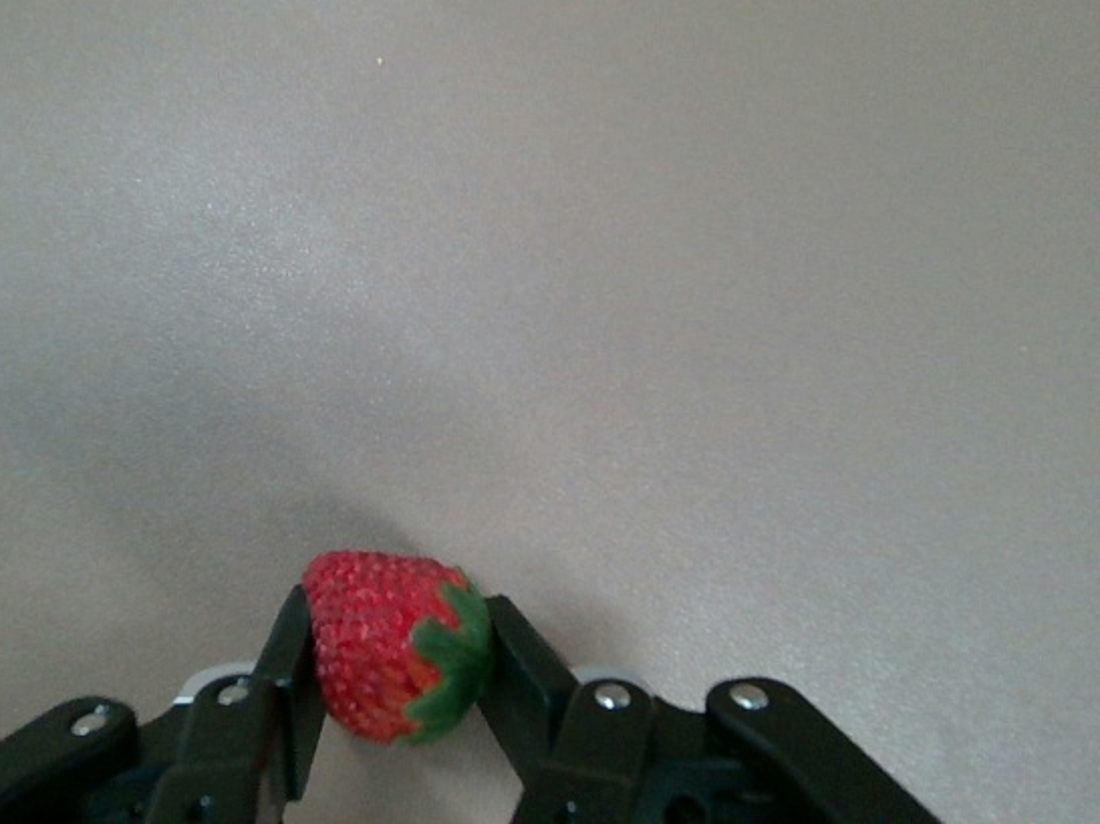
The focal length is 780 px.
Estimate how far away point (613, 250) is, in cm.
18.2
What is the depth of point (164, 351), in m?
0.183
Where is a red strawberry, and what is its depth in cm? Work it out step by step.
Pixel: (399, 621)
Opposite edges: (396, 557), (396, 738)
Apparent span = 738 − 557 = 181 px
True span ≈ 3.0 cm
Distance = focal length × true span / apparent span = 780 × 3.0 / 181 = 12.9 cm
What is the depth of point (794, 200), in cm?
18.2
